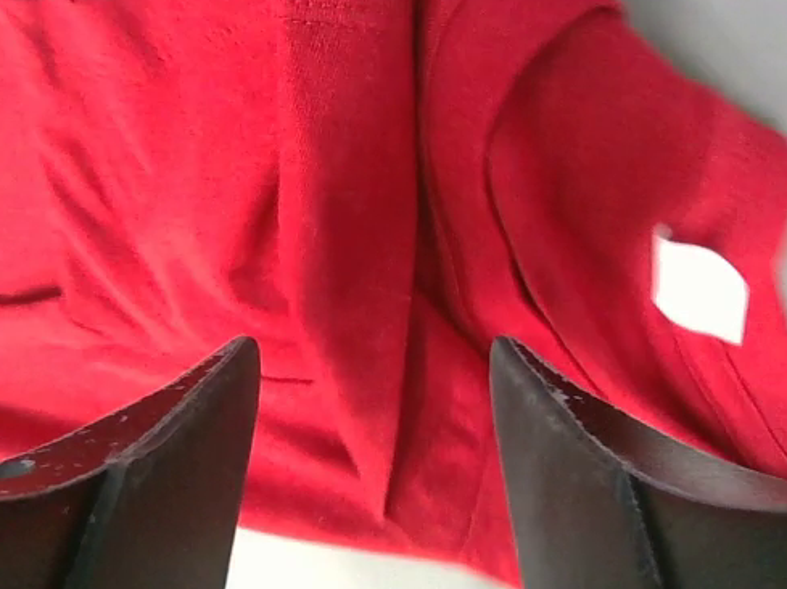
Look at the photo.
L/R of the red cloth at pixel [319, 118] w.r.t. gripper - Left.
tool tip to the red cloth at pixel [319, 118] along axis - 4cm.
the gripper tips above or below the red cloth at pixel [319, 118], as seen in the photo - Below.
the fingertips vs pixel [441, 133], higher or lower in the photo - Lower.
